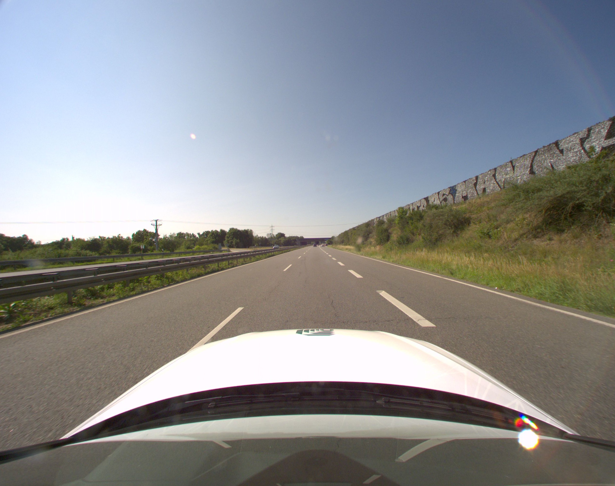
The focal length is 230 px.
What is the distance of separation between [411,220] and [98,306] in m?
27.0

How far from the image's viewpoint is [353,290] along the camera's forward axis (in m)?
7.40

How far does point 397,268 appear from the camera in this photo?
1345 centimetres

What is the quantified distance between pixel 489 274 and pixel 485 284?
29.5 inches

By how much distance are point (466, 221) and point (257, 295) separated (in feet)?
60.1

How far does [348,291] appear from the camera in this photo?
23.9ft

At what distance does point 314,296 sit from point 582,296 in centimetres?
628

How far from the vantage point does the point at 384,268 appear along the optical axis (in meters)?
13.7

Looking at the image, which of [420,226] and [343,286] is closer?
[343,286]

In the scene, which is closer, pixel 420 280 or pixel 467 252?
pixel 420 280

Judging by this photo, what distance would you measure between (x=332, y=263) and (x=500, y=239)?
35.0 feet

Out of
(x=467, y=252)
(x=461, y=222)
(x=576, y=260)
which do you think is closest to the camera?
(x=576, y=260)

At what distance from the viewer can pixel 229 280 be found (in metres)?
10.2

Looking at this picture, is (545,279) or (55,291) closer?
(55,291)

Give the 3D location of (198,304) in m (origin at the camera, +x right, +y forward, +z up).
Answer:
(-3.01, 6.13, -1.66)

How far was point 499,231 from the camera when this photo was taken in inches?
546

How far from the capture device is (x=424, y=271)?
12.2 m

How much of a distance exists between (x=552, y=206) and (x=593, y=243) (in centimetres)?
268

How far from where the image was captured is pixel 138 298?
7110 millimetres

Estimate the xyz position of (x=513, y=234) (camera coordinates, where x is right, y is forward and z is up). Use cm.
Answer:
(1136, 1294, 38)

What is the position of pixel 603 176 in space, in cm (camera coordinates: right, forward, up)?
(1362, 1074, 301)

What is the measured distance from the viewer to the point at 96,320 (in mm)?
4988

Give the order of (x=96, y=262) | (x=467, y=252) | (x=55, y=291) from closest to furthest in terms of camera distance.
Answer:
(x=55, y=291)
(x=467, y=252)
(x=96, y=262)
